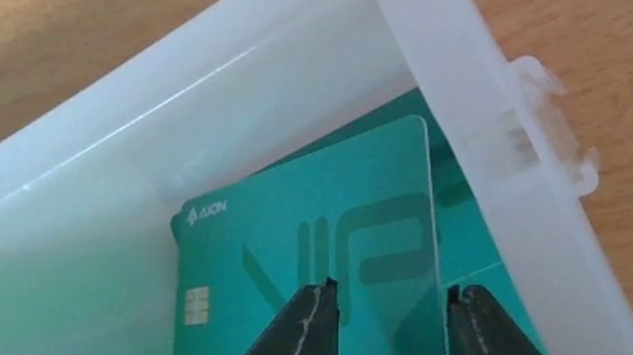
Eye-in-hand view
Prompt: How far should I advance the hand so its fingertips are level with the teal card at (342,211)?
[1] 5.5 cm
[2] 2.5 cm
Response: [2] 2.5 cm

